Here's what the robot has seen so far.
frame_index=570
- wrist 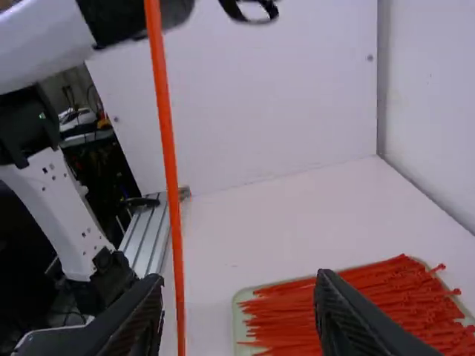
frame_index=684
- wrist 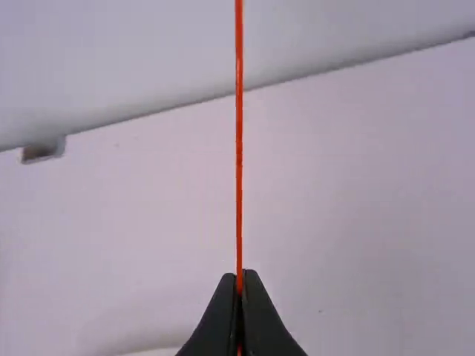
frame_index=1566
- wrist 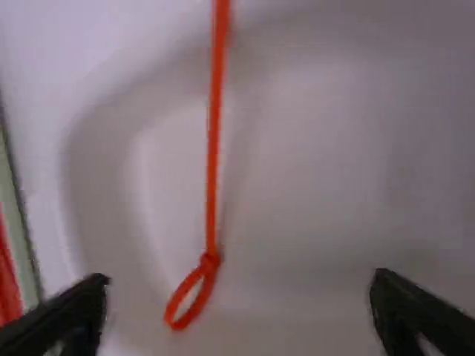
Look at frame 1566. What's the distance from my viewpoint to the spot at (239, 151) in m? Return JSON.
{"result_m": 0.142}
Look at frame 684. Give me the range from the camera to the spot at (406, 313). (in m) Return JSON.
{"result_m": 0.245}
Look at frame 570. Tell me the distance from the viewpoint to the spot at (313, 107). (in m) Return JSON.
{"result_m": 0.845}
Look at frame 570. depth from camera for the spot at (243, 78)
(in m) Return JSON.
{"result_m": 0.792}
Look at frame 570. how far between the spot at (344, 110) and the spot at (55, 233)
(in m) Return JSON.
{"result_m": 0.780}
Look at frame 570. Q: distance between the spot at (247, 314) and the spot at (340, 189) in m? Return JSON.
{"result_m": 0.446}
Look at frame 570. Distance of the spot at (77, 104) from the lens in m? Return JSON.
{"result_m": 1.953}
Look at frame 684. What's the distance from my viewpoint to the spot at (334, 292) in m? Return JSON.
{"result_m": 0.263}
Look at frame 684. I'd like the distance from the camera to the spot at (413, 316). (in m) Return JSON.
{"result_m": 0.244}
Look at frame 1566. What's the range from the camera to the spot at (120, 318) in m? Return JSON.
{"result_m": 0.152}
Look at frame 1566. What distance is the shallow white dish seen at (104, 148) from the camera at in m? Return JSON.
{"result_m": 0.159}
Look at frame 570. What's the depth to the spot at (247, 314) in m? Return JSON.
{"result_m": 0.531}
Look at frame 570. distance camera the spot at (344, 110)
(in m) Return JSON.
{"result_m": 0.857}
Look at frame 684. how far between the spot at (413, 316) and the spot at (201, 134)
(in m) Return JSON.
{"result_m": 0.286}
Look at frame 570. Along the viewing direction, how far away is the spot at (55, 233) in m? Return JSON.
{"result_m": 0.387}
